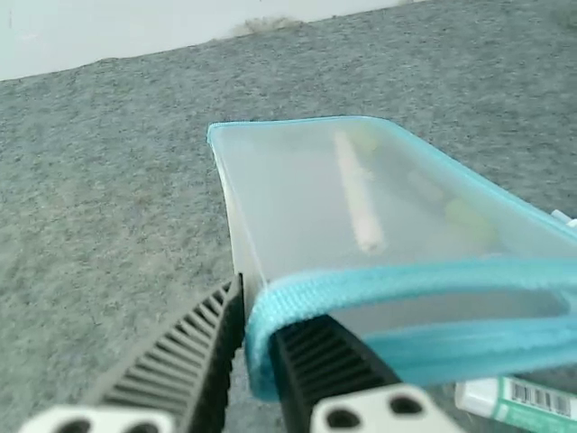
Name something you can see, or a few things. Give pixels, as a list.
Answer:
- pouch [361,199]

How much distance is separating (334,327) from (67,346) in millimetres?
168

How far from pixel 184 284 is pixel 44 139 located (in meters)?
0.179

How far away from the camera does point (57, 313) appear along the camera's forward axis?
220 mm

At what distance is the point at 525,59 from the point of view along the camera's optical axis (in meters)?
0.315

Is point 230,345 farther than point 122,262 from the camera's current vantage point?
No

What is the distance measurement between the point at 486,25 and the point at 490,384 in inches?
11.95

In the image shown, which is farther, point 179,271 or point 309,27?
point 309,27

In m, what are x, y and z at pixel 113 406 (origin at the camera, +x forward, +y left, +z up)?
(0.075, 0.032, -0.035)

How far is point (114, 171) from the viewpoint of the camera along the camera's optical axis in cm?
28.2

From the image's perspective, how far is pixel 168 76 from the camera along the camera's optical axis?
346 millimetres

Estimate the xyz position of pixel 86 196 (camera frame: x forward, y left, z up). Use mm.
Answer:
(270, 133, 13)

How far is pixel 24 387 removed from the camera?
0.649 feet

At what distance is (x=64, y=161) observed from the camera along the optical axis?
0.957 feet

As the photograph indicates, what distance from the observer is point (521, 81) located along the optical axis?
300 millimetres

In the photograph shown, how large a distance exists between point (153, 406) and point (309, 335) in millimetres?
40

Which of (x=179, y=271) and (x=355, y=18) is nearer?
(x=179, y=271)

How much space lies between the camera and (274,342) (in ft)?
0.340
